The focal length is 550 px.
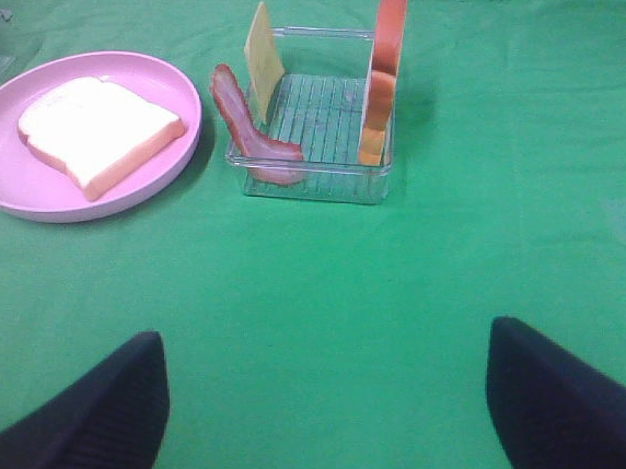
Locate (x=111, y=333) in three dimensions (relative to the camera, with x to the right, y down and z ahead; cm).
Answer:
(-14.1, 6.9, 38.7)

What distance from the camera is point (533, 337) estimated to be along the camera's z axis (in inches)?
4.19

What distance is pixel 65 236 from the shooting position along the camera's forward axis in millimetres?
439

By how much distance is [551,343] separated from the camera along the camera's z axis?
102 millimetres

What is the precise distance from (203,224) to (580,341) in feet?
0.953

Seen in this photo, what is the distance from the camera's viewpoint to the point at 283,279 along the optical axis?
0.410 meters

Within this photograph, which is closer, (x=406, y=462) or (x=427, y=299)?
(x=406, y=462)

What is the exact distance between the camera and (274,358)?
37.3 cm

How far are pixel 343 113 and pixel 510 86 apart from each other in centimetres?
17.0

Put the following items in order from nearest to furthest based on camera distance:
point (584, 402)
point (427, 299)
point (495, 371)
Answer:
point (584, 402), point (495, 371), point (427, 299)

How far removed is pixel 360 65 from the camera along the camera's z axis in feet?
1.864

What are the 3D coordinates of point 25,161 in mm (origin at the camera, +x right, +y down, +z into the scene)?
(-250, -64, 482)

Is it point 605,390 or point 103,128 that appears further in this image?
point 103,128

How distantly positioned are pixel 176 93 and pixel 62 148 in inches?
4.66

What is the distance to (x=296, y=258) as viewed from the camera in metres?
0.421

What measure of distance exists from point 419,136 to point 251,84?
0.162 m

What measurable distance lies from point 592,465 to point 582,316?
33.9 centimetres

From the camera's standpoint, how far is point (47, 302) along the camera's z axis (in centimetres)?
40.4

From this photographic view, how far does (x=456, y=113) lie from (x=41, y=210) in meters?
0.370

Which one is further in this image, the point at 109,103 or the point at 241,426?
the point at 109,103

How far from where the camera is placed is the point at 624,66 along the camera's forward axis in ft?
1.825

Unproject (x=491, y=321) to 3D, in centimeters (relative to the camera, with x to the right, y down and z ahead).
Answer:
(12.5, 6.1, 38.4)

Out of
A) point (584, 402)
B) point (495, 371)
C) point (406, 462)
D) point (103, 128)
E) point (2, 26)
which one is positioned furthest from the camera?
point (2, 26)
